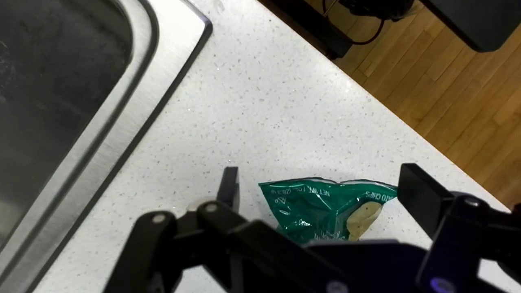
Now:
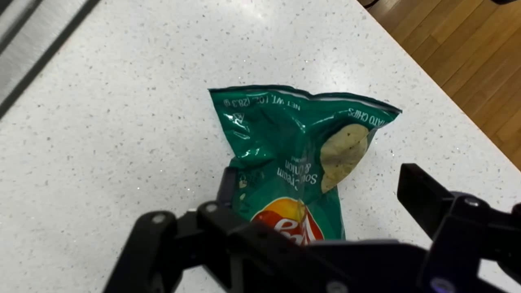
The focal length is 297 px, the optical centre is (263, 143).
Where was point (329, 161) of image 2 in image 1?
[353, 225]
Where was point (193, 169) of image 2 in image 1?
hidden
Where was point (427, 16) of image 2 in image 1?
[419, 12]
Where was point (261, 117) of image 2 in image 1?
[300, 200]
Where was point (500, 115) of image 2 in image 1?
[495, 100]
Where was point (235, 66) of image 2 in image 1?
[270, 148]
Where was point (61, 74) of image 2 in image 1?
[136, 169]
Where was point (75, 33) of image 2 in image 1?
[144, 137]
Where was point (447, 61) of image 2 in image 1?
[442, 54]
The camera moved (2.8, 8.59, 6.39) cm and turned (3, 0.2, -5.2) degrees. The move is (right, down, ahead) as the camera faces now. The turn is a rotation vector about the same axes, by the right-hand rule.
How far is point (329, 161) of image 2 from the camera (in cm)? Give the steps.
Match in image 1: (353, 225)
Lens distortion: small
Without the rotation = (353, 225) rotated by (-3, -0.2, 5.2) degrees = (345, 250)
Parallax in y = 250 - 161 = 89 px
Pixels from centre = 250 - 143 = 107 px
Depth = (focal length * move down - pixels from centre * move ahead) / parallax = (297 * 8.59 - 107 * 6.39) / 89 = (2551.23 - 683.73) / 89 = 1867.5 / 89 = 21.0 cm
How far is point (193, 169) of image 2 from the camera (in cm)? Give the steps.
Match in image 1: hidden, so can't triangulate
Depth by eye: about 25.5 cm
